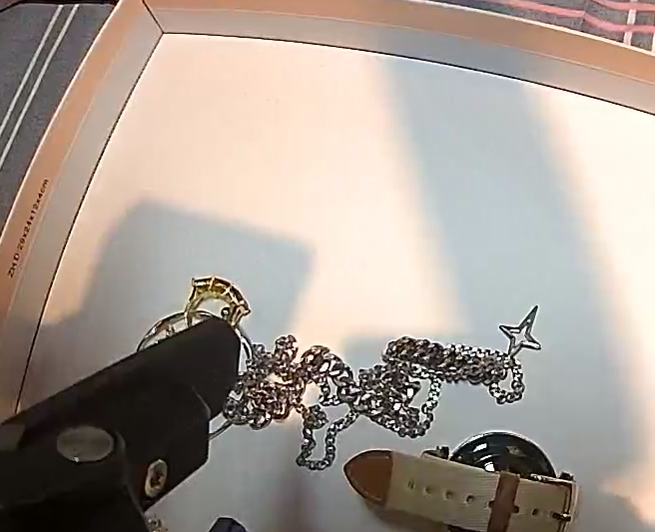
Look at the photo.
camera range to point column 498, row 435 = 7 inches.
point column 406, row 308 camera range = 9 inches.
depth of point column 88, row 68 = 10 inches.
more remote of point column 226, row 1 and point column 643, row 358 = Point column 226, row 1.
point column 233, row 36 distance to camera = 11 inches.
estimated 3D distance, point column 226, row 1 to point column 233, row 36 = 1 inch.
camera depth of point column 566, row 279 = 8 inches.
